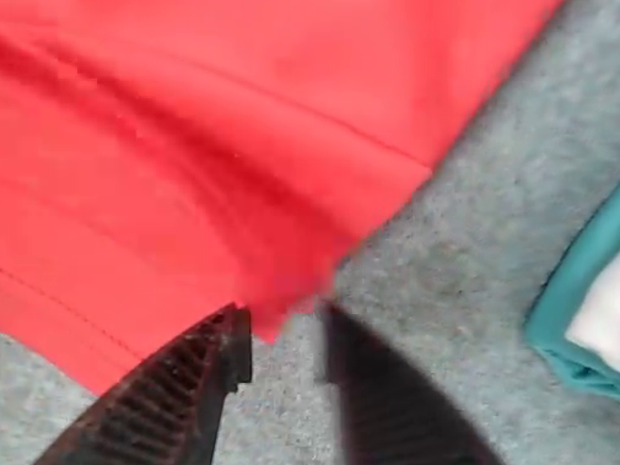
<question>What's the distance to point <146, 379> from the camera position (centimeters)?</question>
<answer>approx. 10.3 centimeters</answer>
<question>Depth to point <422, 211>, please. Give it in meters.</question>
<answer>approx. 0.143 meters</answer>
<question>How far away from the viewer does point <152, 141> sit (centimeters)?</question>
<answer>approx. 13.1 centimeters</answer>
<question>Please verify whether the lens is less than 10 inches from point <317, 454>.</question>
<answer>yes</answer>
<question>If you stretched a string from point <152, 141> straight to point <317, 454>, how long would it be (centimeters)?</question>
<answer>approx. 11.0 centimeters</answer>
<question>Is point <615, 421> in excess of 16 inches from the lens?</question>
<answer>no</answer>
